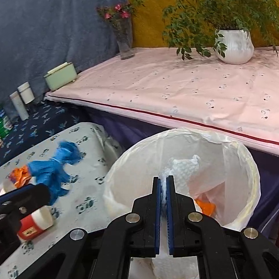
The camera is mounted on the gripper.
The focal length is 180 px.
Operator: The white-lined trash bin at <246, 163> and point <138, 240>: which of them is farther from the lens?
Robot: That would be the white-lined trash bin at <246, 163>.
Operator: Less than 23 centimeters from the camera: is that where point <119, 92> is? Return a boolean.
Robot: False
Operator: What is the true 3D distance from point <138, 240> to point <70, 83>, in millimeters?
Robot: Close to 1057 millimeters.
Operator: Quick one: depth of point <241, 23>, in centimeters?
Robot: Approximately 37.0 centimeters.
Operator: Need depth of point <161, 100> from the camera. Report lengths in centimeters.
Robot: 42.1 centimeters, roughly.
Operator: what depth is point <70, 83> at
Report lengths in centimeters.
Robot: The depth is 97.1 centimeters.
